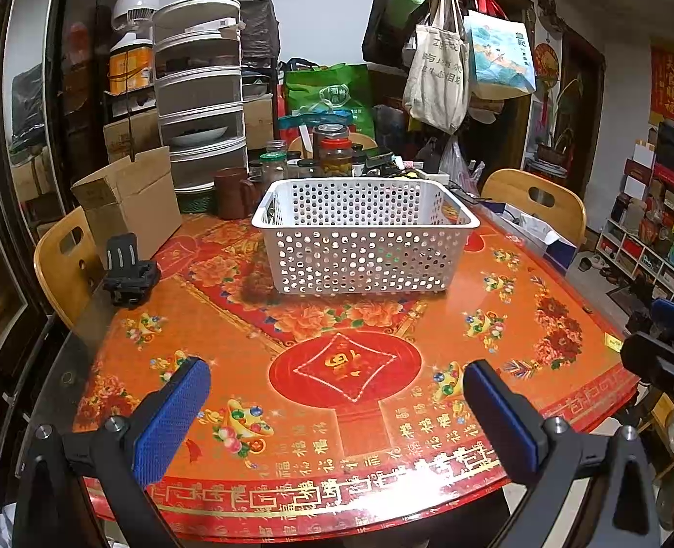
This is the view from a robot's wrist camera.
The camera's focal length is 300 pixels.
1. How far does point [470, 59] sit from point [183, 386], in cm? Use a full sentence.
Measured point to point, point [183, 386] and point [470, 59] are 114.7 cm apart.
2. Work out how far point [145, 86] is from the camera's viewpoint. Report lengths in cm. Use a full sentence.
The z-distance from the camera to point [145, 86] is 87.1 cm.
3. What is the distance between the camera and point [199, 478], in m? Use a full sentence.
The range from the camera to point [199, 478] is 0.215 m.
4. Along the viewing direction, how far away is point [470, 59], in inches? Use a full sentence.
In this image, the depth of point [470, 59] is roughly 29.8 in.
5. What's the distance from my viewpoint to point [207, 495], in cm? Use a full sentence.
Relative to the camera, point [207, 495] sits at a depth of 20.2 cm.
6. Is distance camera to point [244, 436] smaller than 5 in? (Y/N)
N
